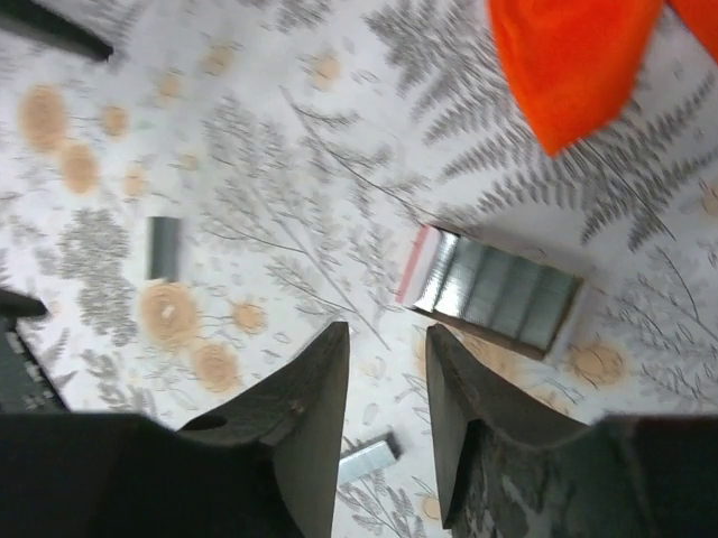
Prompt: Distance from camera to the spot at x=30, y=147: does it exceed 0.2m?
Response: yep

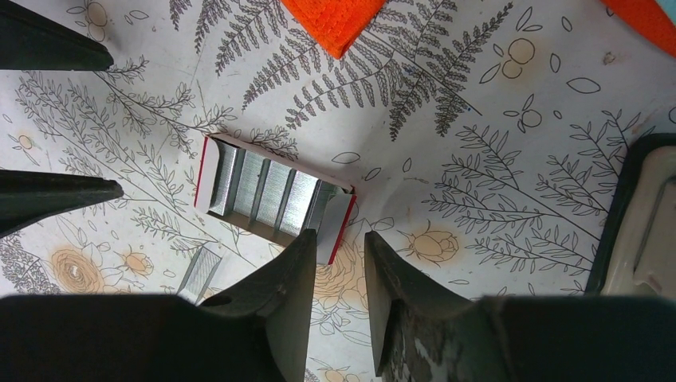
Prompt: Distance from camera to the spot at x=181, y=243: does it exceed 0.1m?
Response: yep

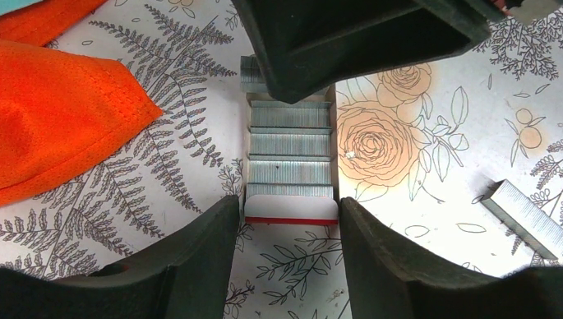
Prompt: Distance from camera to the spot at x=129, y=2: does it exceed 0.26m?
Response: nope

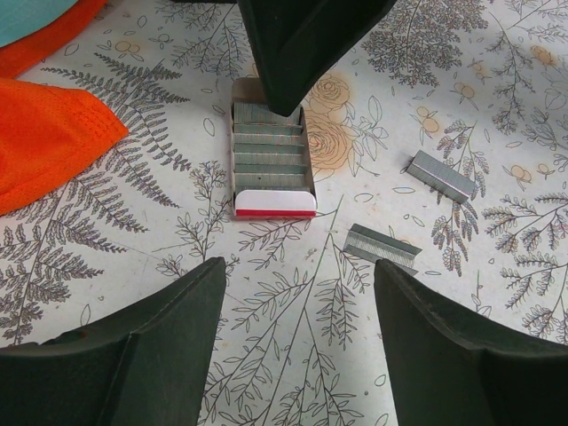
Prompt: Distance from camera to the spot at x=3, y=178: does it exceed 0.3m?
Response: nope

